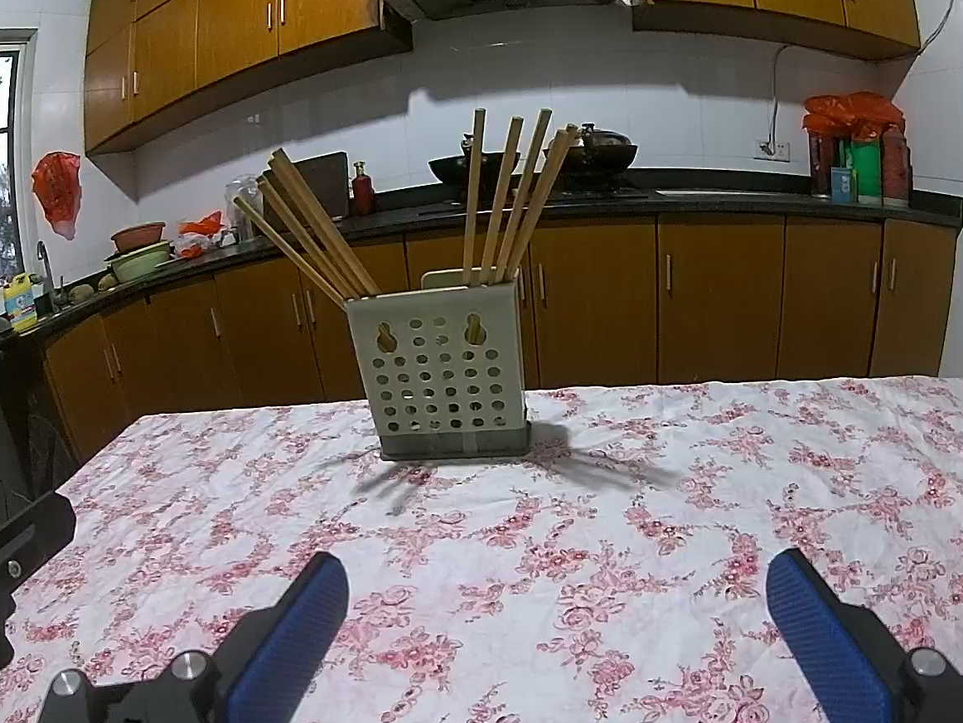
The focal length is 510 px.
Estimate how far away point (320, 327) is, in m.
1.558
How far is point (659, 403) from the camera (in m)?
0.496
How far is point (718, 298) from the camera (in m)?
1.516
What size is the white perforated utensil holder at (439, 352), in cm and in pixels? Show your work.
Actual size ~ 15.6 cm
Edge pixels: (429, 273), (444, 456)
Size in the image = sqrt((444 - 429)**2 + (456 - 273)**2) = 184 px
